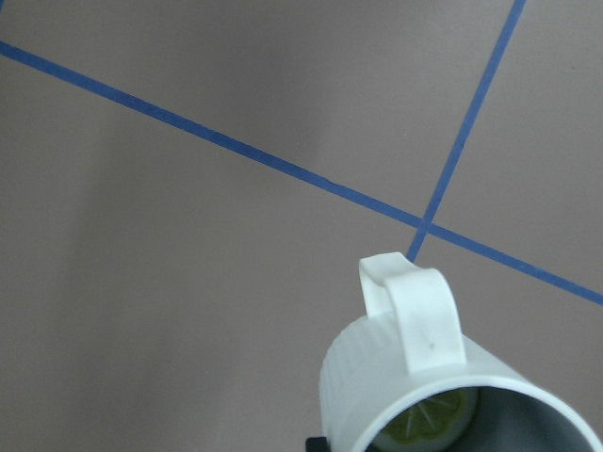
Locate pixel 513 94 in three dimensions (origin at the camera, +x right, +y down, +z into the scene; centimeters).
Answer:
(19.2, -12.2, 39.8)

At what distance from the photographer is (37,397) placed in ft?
1.266

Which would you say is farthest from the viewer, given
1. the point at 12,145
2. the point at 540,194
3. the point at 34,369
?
the point at 540,194

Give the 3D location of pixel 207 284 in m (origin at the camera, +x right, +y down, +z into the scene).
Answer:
(-0.084, 0.050, 0.390)

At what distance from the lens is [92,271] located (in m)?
0.376

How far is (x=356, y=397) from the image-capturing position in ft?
0.502

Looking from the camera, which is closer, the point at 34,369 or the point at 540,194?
the point at 34,369

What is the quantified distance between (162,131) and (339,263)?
0.630 ft

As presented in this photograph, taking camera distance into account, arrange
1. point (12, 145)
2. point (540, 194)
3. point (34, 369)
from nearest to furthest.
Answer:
point (12, 145)
point (34, 369)
point (540, 194)

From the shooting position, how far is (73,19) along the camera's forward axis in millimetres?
348

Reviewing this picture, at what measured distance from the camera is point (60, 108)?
0.356m

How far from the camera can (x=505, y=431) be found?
0.183 meters

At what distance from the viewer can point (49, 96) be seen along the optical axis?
354 mm

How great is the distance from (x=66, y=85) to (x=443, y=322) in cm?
34.8

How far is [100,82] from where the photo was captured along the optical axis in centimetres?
35.7

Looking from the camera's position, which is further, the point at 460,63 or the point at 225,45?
the point at 460,63

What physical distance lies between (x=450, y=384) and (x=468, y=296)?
30.8 centimetres

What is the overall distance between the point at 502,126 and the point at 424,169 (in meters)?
0.083

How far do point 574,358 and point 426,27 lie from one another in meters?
0.355

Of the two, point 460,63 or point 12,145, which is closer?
point 12,145

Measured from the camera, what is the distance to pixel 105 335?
1.264ft

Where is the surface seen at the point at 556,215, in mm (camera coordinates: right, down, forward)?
(244, -13, 419)

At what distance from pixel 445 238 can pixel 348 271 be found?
0.096 metres
